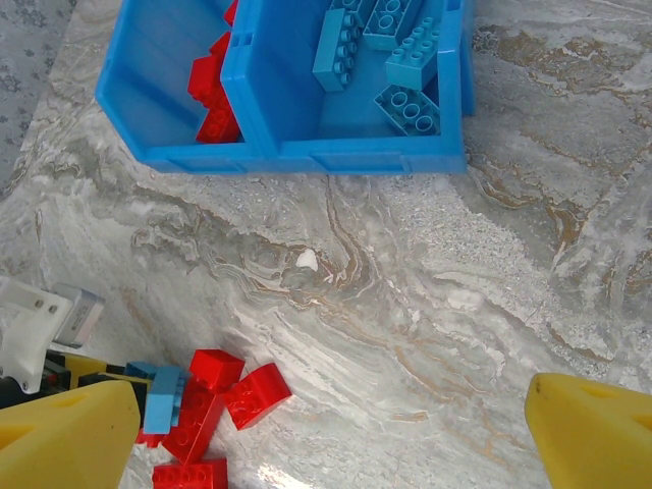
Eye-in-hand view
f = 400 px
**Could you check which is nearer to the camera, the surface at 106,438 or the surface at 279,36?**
The surface at 106,438

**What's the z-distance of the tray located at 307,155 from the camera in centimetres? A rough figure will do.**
31 cm

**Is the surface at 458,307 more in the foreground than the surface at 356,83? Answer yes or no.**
Yes

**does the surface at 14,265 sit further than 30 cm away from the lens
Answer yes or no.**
Yes

